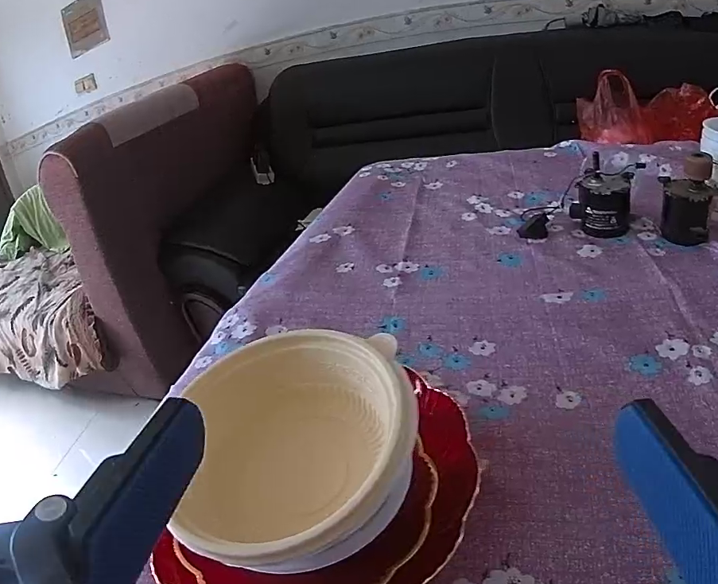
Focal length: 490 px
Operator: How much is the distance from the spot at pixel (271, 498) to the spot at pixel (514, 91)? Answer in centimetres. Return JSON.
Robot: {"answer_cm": 144.8}
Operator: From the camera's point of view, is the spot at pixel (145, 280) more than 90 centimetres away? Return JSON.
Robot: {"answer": true}
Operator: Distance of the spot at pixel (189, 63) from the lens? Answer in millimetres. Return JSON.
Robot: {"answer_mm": 1926}
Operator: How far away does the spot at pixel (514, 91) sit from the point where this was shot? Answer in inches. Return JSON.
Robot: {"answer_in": 54.3}
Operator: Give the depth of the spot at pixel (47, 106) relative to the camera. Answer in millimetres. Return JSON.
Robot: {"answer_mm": 2282}
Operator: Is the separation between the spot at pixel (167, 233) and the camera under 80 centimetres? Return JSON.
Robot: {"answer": false}
